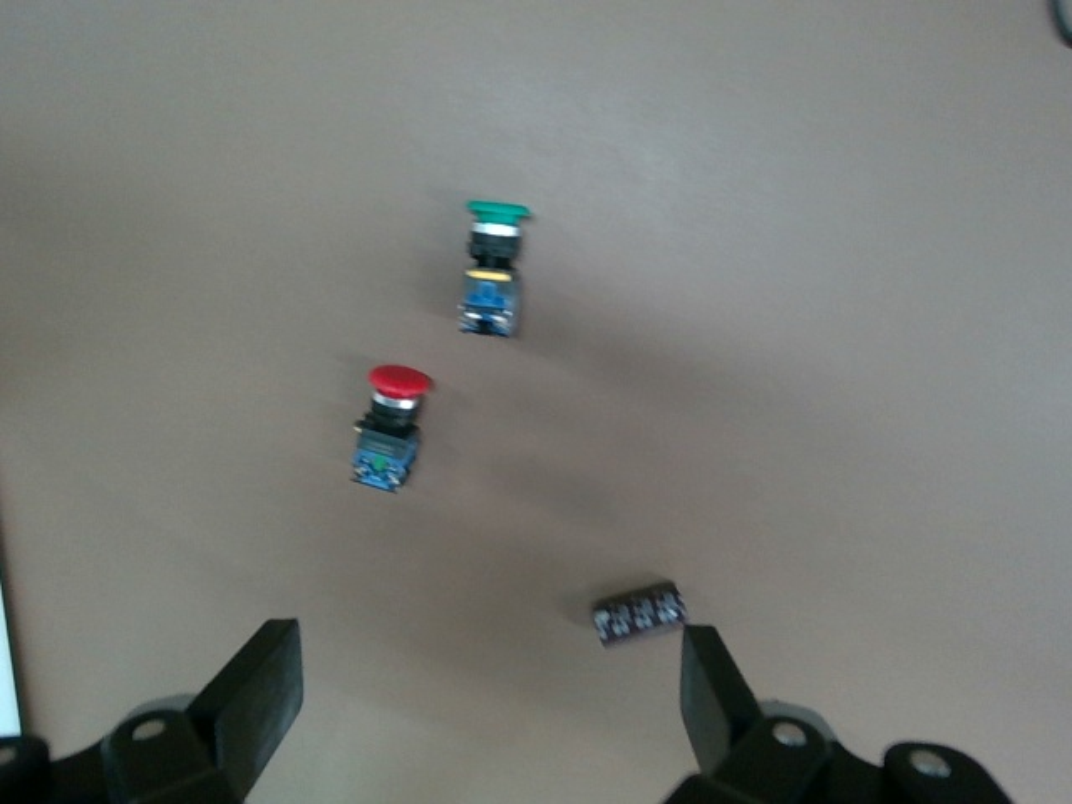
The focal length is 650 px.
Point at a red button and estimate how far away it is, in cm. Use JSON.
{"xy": [392, 381], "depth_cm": 41.1}
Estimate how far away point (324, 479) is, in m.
0.463
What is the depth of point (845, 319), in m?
0.404
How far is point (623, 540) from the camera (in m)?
0.456
